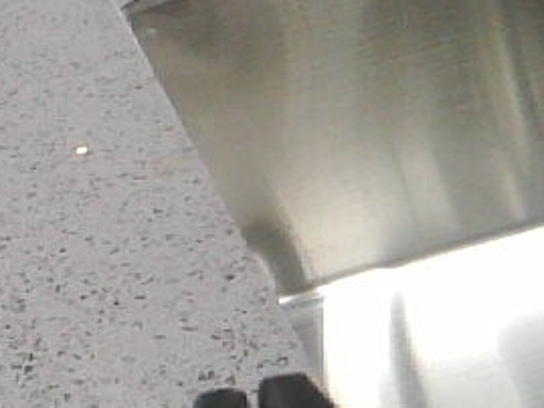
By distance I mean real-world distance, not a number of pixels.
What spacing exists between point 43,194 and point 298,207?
29.1cm

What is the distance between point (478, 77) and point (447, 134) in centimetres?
3.5

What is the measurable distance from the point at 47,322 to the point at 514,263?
391 mm

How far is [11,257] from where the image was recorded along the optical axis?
0.24 m

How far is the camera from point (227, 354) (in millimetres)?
210

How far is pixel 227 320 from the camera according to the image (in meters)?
0.22

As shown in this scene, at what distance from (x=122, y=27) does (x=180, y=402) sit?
0.637ft

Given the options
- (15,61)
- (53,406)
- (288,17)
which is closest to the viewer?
(53,406)

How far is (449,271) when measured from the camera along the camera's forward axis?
56.6 cm

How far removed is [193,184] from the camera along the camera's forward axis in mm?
269

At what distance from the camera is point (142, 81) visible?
319mm

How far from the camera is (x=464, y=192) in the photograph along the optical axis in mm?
580

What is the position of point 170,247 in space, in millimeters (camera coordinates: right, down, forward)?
(-25, 11, 244)

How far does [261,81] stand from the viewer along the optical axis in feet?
1.63

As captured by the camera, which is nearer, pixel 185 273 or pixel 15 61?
pixel 185 273

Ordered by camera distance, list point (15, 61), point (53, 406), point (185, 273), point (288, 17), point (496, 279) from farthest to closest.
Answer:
point (496, 279), point (288, 17), point (15, 61), point (185, 273), point (53, 406)

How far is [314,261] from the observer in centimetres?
57.2

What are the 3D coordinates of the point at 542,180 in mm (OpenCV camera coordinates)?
(154, -13, 588)

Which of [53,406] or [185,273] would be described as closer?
[53,406]

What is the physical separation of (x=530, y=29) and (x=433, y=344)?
17.1 cm

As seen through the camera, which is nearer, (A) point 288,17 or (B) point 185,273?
(B) point 185,273

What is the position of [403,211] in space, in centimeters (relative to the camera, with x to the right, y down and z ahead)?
(7.4, 0.4, 57.3)

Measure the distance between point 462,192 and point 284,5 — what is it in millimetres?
176
